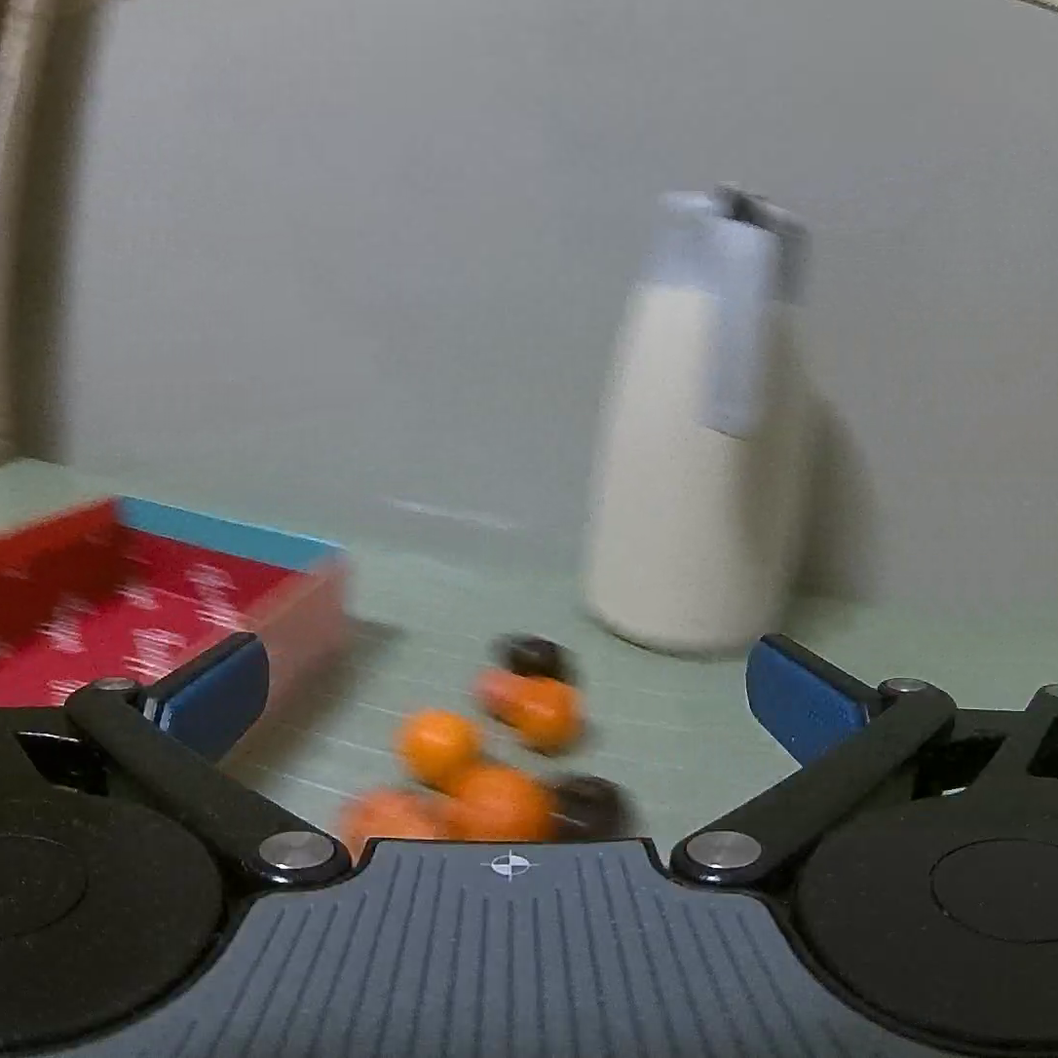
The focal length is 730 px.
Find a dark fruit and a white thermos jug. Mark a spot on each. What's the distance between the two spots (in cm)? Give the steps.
Dark fruit: pixel (524, 655), depth ≈ 35.6 cm
White thermos jug: pixel (725, 474), depth ≈ 38.4 cm
Offset in the image plane ≈ 14.1 cm
Depth offset = 38.4 − 35.6 = 2.8 cm
Straight-line distance = √(offset in the image plane² + depth offset²) = √(14.1² + 2.8²) = 14.4 cm
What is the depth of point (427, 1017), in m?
0.038
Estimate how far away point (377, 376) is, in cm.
60.3
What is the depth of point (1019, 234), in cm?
45.2
